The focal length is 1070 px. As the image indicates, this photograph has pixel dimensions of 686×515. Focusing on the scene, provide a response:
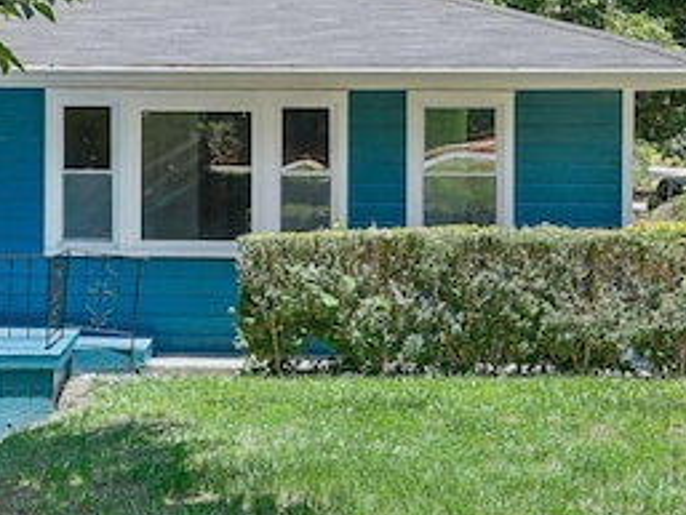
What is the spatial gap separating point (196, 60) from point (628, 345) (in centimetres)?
453

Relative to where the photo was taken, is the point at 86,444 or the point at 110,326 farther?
the point at 110,326

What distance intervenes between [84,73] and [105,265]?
1904 millimetres

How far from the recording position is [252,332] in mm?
9017

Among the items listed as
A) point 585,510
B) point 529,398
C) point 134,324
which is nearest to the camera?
point 585,510

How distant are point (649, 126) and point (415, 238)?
9156 mm

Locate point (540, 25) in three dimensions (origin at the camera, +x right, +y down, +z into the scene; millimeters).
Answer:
(1987, -2369, 11052)

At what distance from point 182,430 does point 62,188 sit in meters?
4.11

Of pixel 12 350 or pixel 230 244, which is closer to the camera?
pixel 12 350

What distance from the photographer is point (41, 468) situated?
20.1 ft

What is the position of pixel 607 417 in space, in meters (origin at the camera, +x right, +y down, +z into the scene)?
(1.76, 1.07, 7.53)

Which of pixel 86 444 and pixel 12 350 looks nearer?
pixel 86 444

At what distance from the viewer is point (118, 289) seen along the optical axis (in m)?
10.3

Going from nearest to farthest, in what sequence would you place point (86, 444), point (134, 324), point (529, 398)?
1. point (86, 444)
2. point (529, 398)
3. point (134, 324)

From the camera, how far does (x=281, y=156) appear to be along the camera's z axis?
10.4 m

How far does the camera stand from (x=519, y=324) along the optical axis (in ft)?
29.8

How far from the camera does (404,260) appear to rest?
8970 millimetres

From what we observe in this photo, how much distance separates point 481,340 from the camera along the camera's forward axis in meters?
9.12

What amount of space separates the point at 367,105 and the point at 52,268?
3.46 metres

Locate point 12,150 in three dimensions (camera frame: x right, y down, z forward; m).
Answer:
(-3.25, -1.04, 10.19)

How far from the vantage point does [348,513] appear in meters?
5.24

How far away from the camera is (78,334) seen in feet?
30.6

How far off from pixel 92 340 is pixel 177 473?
4027mm
